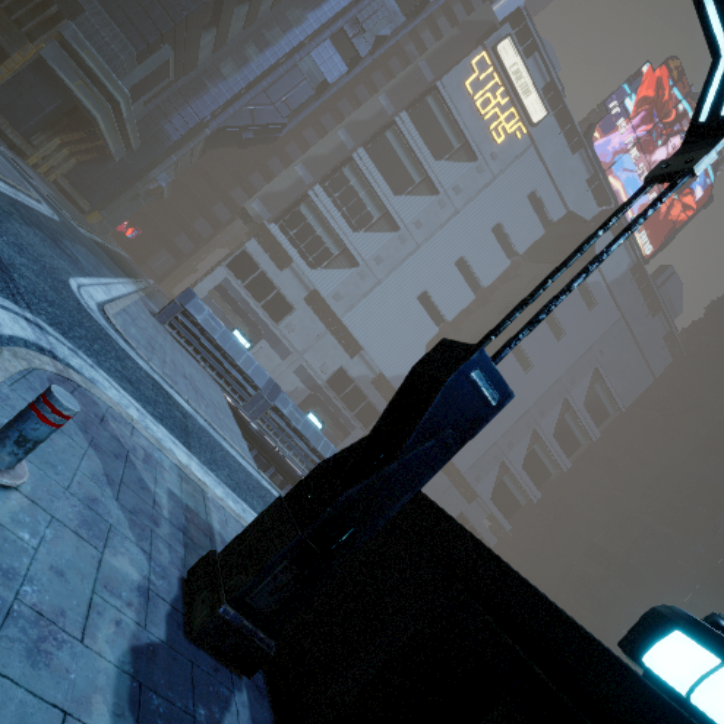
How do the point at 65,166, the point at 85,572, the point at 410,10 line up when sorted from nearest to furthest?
the point at 85,572 → the point at 65,166 → the point at 410,10

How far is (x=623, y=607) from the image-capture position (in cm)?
5494

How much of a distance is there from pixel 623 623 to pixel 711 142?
216 feet

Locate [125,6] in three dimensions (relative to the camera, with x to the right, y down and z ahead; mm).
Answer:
(-12714, -18950, 24402)

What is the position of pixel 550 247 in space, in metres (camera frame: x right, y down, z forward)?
(26.03, -15.89, 67.94)

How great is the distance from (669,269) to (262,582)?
8332 centimetres

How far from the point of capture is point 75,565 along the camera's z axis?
2714mm

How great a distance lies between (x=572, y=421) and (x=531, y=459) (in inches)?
310

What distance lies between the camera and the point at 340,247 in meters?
49.2

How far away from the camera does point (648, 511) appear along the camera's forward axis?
63.1 metres

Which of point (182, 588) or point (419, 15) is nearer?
point (182, 588)

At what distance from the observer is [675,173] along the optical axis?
451 centimetres

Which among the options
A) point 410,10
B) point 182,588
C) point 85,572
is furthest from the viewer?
point 410,10

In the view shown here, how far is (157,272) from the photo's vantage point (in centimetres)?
5507

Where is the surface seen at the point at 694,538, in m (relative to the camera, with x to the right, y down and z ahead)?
(38.74, 20.88, 57.86)

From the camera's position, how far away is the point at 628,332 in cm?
6598

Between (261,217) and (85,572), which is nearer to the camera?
(85,572)

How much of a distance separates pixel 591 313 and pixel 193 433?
63910 millimetres

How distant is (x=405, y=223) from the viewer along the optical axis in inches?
2009

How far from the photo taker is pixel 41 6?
21.8 m

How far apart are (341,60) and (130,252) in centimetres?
3137

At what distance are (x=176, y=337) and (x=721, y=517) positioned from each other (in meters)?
66.5

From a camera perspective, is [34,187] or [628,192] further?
[628,192]
